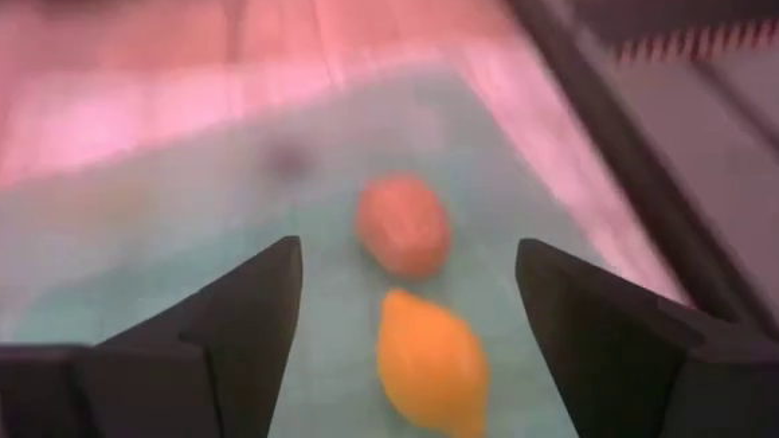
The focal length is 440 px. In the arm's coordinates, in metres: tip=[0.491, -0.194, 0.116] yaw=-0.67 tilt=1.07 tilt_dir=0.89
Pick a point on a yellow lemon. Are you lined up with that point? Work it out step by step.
Yellow lemon: pixel (434, 360)
Where the gripper would land if lowered vertically: (386, 375)
Gap right in the picture: about 0.018 m
Gap up in the picture: about 0.001 m
Picture right, in the arm's axes = (cos(yaw), sin(yaw)) = (cos(-0.67), sin(-0.67)) = (0.784, -0.621)
Picture up, in the arm's axes = (-sin(yaw), cos(yaw)) = (0.621, 0.784)
Move = gap right * picture right + gap up * picture up = 0.018 * (0.784, -0.621) + 0.001 * (0.621, 0.784) = (0.015, -0.010) m
Goal = tip + move = (0.491, -0.194) + (0.015, -0.010) = (0.506, -0.204) m
Length of the move = sqrt(0.015^2 + (-0.010)^2) = 0.018 m
Lined up (within 0.02 m)? 0.018 < 0.02, so yes
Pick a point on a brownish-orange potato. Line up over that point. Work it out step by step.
Brownish-orange potato: pixel (403, 223)
Where the gripper would land if lowered vertically: (386, 375)
Gap right in the picture: about 0.010 m
Gap up in the picture: about 0.065 m
Picture right, in the arm's axes = (cos(yaw), sin(yaw)) = (cos(-0.67), sin(-0.67)) = (0.784, -0.621)
Picture up, in the arm's axes = (-sin(yaw), cos(yaw)) = (0.621, 0.784)
Move = gap right * picture right + gap up * picture up = 0.010 * (0.784, -0.621) + 0.065 * (0.621, 0.784) = (0.048, 0.045) m
Goal = tip + move = (0.491, -0.194) + (0.048, 0.045) = (0.539, -0.149) m
Length of the move = sqrt(0.048^2 + 0.045^2) = 0.066 m
Lined up already (within 0.02 m)? 0.066 >= 0.02, so no
